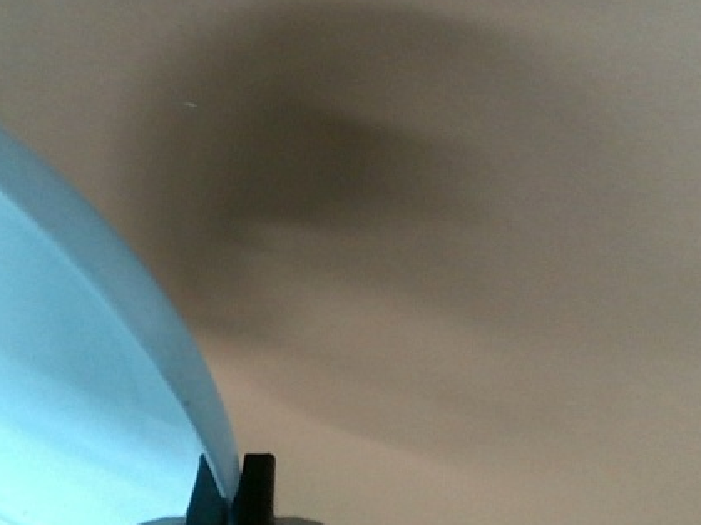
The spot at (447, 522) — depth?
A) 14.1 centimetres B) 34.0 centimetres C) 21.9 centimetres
B
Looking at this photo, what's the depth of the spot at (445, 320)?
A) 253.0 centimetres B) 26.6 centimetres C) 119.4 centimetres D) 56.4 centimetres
B
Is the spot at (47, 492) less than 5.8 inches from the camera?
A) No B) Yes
A
